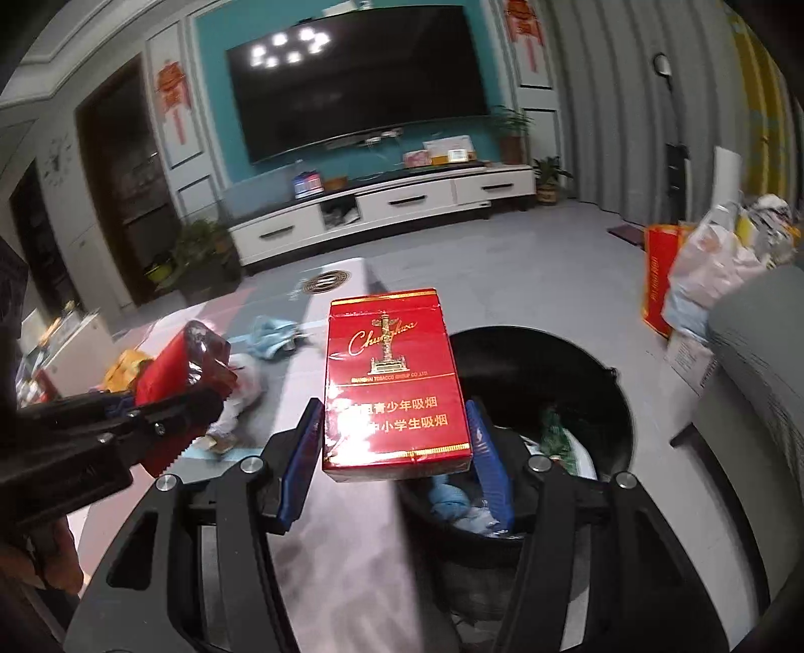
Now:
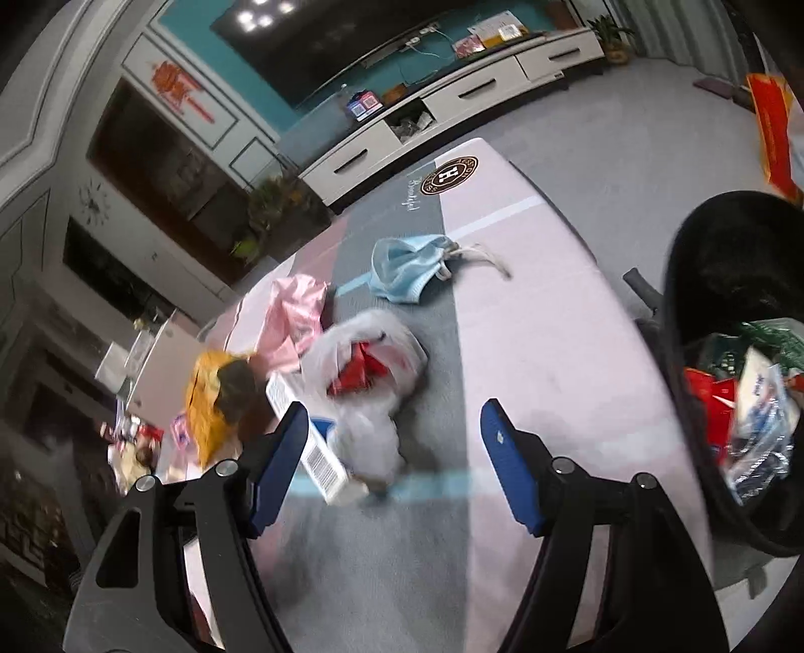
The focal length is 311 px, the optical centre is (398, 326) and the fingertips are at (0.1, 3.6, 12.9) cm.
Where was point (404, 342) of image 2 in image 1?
[254, 376]
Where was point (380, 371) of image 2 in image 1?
[235, 384]
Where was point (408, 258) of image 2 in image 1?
[272, 332]
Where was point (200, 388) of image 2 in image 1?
[121, 371]
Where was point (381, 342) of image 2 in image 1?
[240, 370]
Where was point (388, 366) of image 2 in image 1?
[240, 384]
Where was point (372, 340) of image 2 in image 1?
[236, 367]
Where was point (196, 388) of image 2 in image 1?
[118, 370]
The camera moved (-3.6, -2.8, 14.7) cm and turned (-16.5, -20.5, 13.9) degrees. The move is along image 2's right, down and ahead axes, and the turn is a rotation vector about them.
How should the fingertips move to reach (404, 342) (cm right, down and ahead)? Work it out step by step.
Match in image 1: (254, 376)
Lens distortion: too large to triangulate
Depth ≈ 18.7 cm
Right of the camera = (x − centre x) × depth ÷ focal length = (404 − 398) × 18.7 ÷ 311 = 0.4 cm
Down from the camera = (y − centre y) × depth ÷ focal length = (342 − 326) × 18.7 ÷ 311 = 1.0 cm
Offset = (right, down, depth) − fingertips = (0.4, 1.0, 18.7) − (0.1, 3.6, 12.9) = (0.3, -2.6, 5.8) cm
Would the fingertips close on that exact spot? no
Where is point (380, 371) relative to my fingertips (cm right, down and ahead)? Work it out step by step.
Match in image 1: (235, 384)
Lens distortion: too large to triangulate
Depth ≈ 16.8 cm
Right of the camera = (x − centre x) × depth ÷ focal length = (380 − 398) × 16.8 ÷ 311 = -1.0 cm
Down from the camera = (y − centre y) × depth ÷ focal length = (371 − 326) × 16.8 ÷ 311 = 2.4 cm
Offset = (right, down, depth) − fingertips = (-1.0, 2.4, 16.8) − (0.1, 3.6, 12.9) = (-1.1, -1.2, 3.9) cm
Would the fingertips close on that exact spot? no
